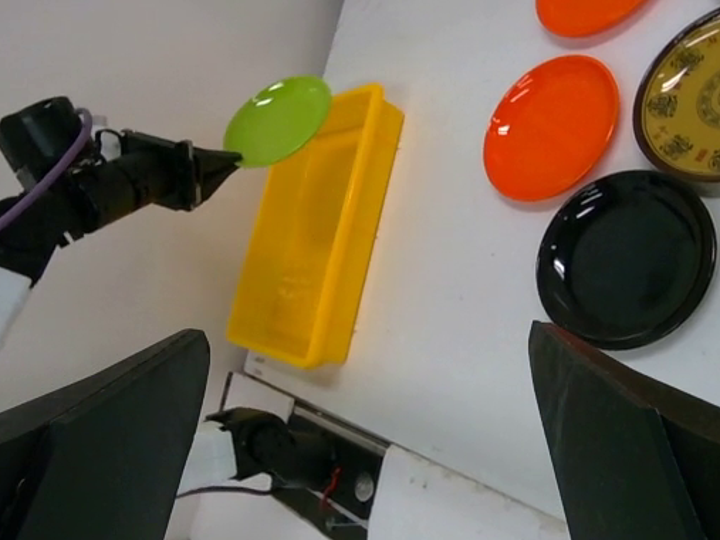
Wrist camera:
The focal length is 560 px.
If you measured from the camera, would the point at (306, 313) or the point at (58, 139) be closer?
The point at (58, 139)
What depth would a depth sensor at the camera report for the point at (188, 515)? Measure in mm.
900 mm
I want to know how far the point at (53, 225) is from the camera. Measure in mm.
486 mm
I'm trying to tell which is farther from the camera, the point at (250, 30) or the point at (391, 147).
The point at (250, 30)
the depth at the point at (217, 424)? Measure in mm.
593 mm
